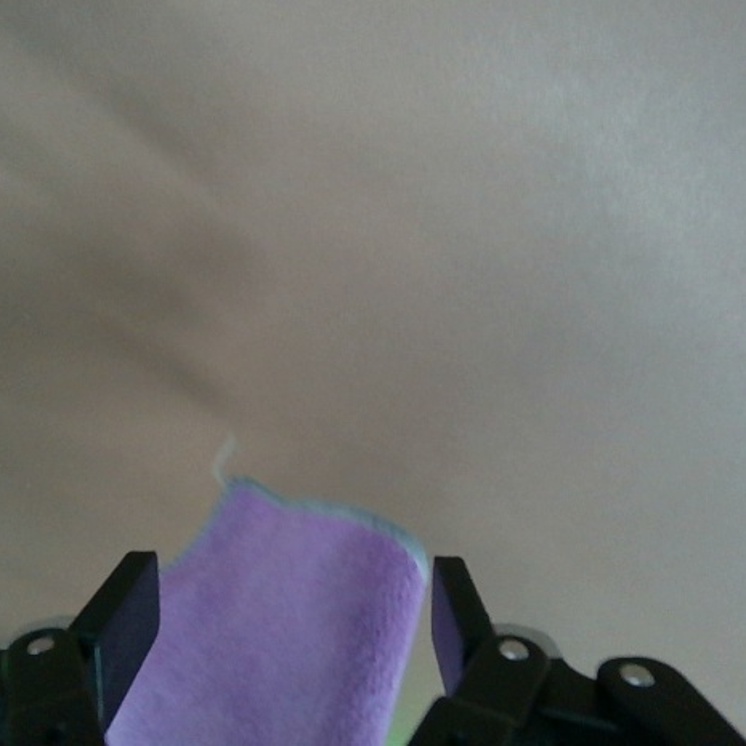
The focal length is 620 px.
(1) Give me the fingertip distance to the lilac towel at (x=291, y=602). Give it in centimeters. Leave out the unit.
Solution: 2.2
